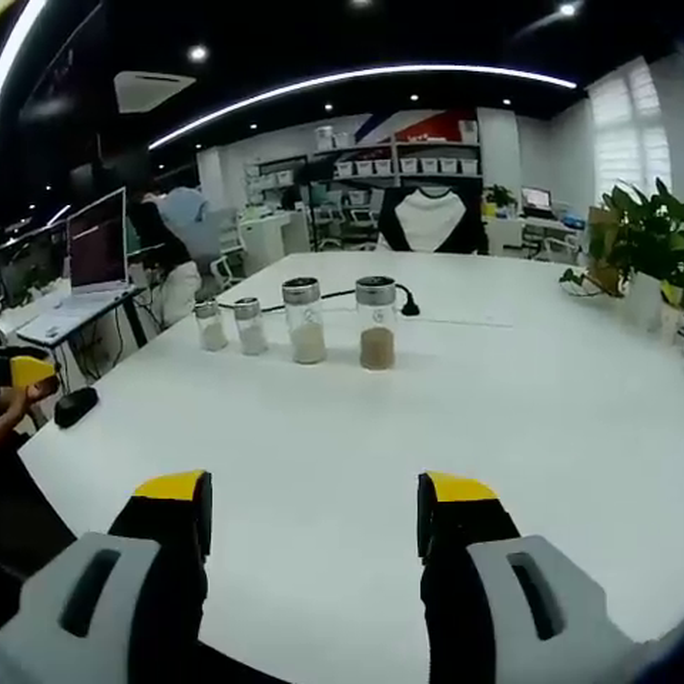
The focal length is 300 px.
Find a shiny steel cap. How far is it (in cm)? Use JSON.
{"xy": [376, 291], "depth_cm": 37.3}
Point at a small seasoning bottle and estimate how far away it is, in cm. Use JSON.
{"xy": [250, 321], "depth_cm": 47.4}
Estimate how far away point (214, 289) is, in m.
2.28
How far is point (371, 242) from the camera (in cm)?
421.5
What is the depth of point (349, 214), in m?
4.30
